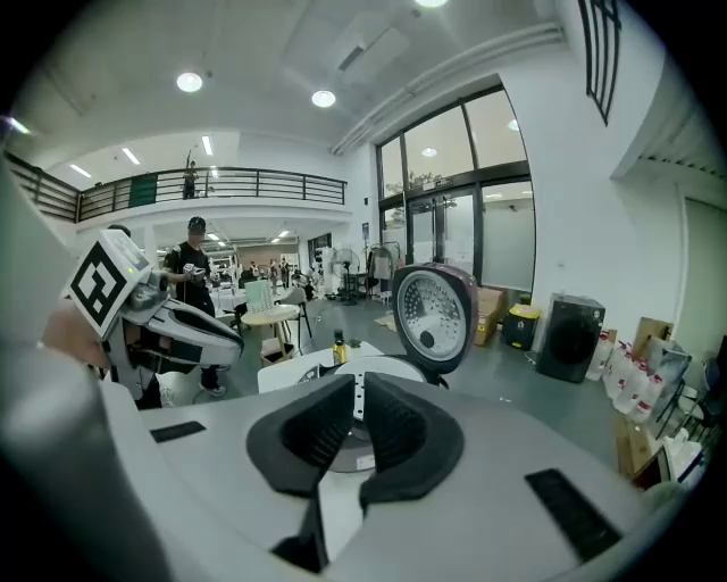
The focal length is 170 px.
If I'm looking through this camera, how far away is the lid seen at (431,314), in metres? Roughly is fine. 0.4 metres.
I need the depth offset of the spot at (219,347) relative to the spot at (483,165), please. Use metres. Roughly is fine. -2.1 metres.
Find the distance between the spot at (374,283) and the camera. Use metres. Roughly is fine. 4.5 metres.
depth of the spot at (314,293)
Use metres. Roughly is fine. 5.8 metres.
